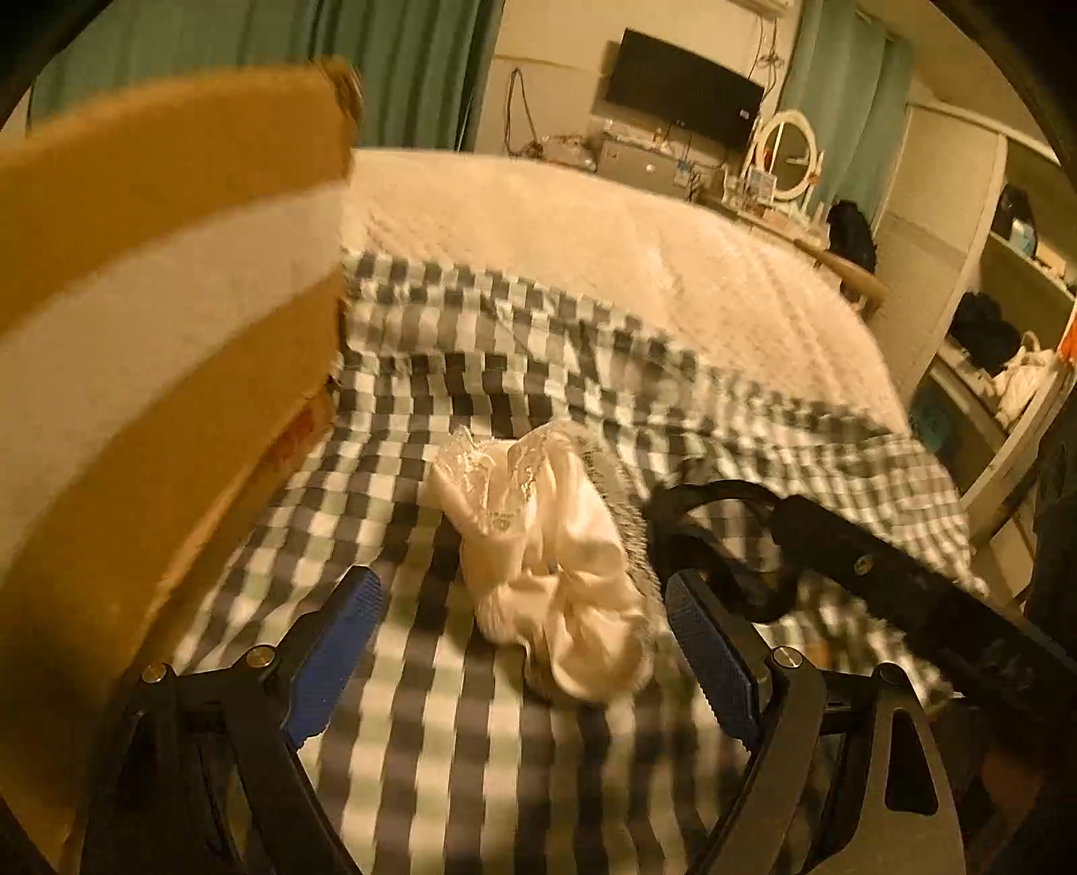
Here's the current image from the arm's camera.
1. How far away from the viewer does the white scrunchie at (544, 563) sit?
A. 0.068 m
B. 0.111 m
B
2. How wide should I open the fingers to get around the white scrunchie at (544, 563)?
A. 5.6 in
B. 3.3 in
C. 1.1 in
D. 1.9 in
D
